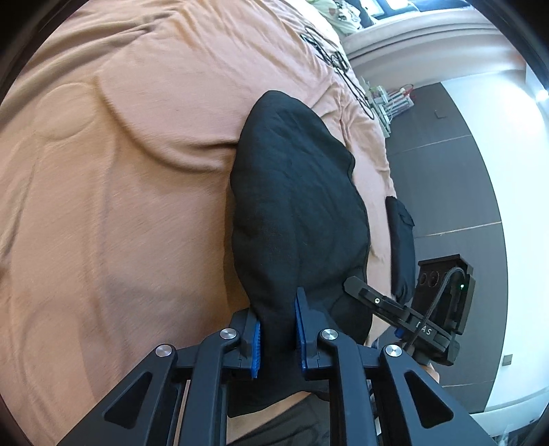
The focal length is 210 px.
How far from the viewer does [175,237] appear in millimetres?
122

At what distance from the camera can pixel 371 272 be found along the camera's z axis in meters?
0.37

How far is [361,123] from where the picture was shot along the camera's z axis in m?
0.46

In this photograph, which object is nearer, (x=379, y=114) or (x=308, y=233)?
(x=308, y=233)

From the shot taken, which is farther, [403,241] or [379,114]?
[379,114]

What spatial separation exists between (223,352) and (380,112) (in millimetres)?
1735

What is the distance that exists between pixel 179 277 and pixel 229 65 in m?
0.23

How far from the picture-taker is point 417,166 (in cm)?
127.5

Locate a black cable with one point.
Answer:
(441, 291)

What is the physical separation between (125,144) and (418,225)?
160.8 centimetres

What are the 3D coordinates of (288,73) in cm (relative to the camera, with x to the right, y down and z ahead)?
(2.2, -27.5, 27.6)

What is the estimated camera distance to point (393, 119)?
1410 mm

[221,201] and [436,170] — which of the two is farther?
[436,170]

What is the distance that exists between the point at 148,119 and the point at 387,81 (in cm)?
188.3

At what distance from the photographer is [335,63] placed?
46.5 centimetres

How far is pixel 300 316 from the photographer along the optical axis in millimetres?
91

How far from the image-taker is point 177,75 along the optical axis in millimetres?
129

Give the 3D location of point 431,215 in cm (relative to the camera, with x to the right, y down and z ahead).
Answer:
(109.6, -15.8, 119.2)

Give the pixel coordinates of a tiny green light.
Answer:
(462, 285)
